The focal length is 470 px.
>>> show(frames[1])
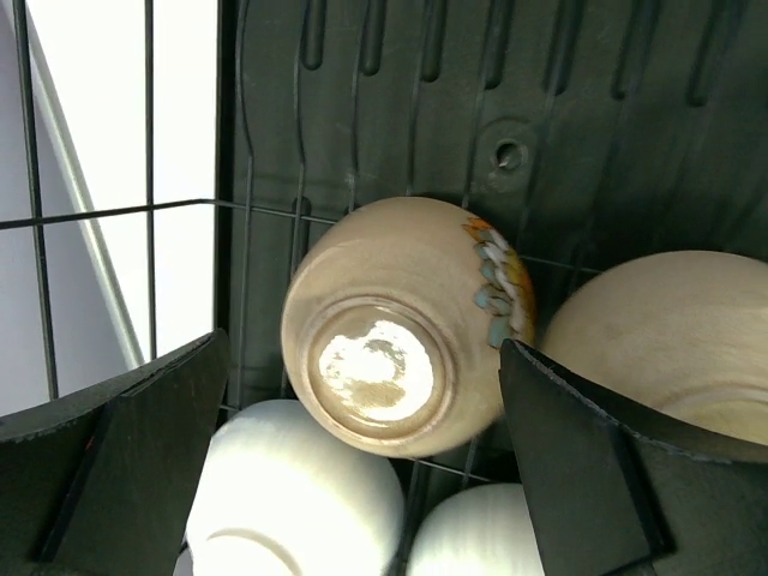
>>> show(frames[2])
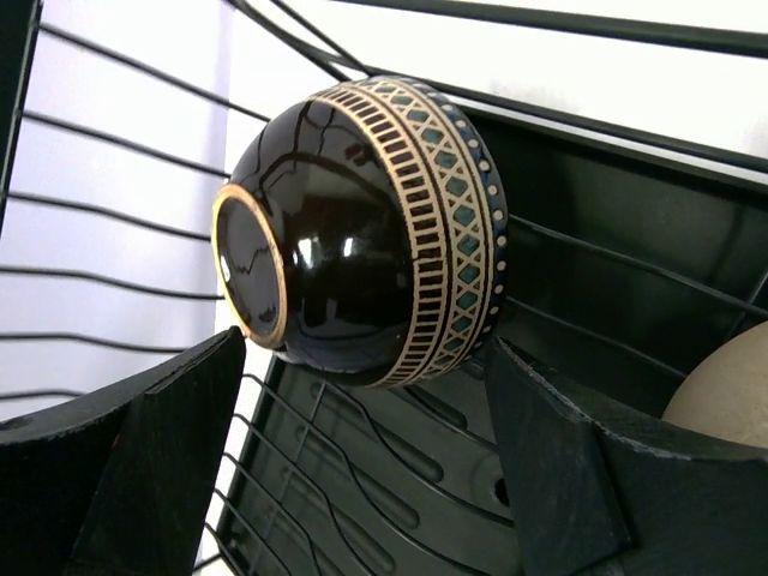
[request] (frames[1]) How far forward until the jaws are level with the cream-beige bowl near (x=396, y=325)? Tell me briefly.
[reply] About 0.5 inches, forward only.
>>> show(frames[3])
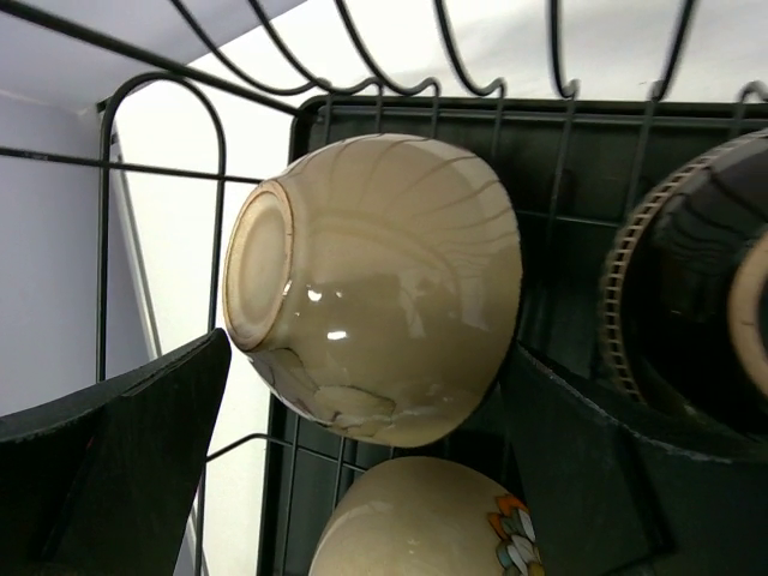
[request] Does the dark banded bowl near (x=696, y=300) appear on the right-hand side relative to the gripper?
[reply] yes
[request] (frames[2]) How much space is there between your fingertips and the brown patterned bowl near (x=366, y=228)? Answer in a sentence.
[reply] I'd put it at 1.7 inches.
